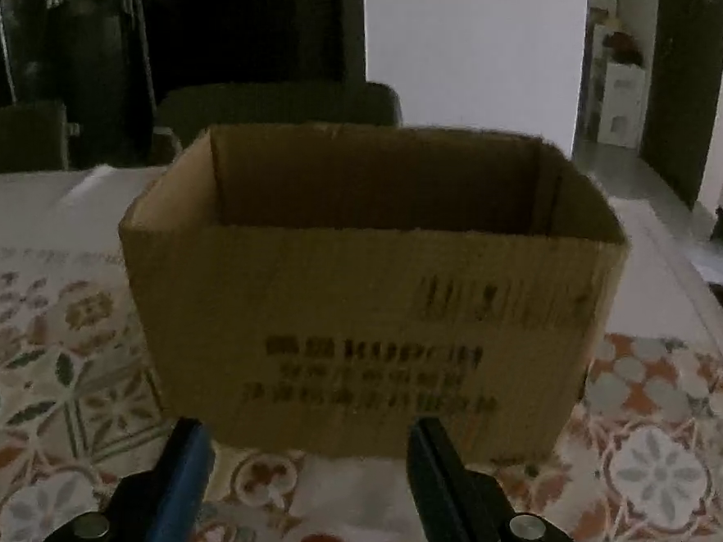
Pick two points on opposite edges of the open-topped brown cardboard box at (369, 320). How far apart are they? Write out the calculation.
True size ≈ 20.2 cm
Opposite edges: (363, 457), (379, 126)
Apparent size = √((379 − 363)² + (457 − 126)²) = 331 px
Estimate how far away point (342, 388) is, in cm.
24.6
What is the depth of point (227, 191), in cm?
34.6
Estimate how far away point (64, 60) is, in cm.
152.8
